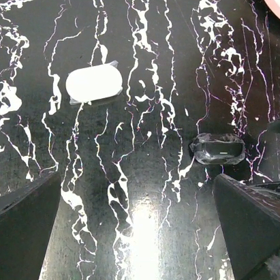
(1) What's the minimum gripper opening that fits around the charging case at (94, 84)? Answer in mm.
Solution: Approx. 47 millimeters
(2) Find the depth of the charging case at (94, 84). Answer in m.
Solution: Approx. 0.32 meters
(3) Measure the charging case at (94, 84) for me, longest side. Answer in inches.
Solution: Approx. 3 inches
